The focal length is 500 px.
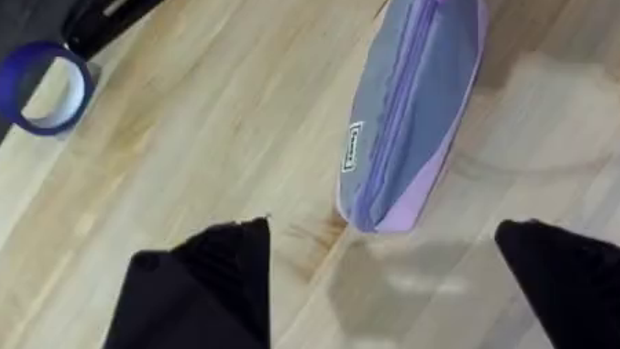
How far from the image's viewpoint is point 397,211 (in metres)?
0.399

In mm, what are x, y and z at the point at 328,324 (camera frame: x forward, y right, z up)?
(428, 16, -129)

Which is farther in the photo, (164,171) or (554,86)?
(164,171)

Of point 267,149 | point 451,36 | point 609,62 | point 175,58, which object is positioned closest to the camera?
point 451,36

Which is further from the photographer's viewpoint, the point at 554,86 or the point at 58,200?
the point at 58,200

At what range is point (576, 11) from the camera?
0.428m

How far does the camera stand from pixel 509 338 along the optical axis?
38.8 centimetres

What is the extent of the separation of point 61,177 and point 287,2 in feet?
1.024

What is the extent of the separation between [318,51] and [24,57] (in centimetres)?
28.7

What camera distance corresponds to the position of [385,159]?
35.5 cm

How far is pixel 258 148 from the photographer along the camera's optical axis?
48.2cm

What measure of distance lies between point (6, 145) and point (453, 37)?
1.684 ft

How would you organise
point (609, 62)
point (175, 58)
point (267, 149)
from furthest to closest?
point (175, 58), point (267, 149), point (609, 62)

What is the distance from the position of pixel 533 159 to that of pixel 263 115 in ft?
0.782

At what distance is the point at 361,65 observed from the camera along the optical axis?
47.0 centimetres

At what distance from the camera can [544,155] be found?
1.343 feet

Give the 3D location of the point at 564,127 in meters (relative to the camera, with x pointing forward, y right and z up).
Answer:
(0.410, 0.197, 0.036)

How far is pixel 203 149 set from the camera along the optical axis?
500mm

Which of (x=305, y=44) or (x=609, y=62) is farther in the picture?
(x=305, y=44)

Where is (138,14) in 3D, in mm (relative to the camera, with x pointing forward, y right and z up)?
(553, -192, 178)

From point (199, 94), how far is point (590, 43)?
1.145 feet

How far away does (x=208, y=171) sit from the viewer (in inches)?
19.38

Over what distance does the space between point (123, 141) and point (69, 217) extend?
0.338ft
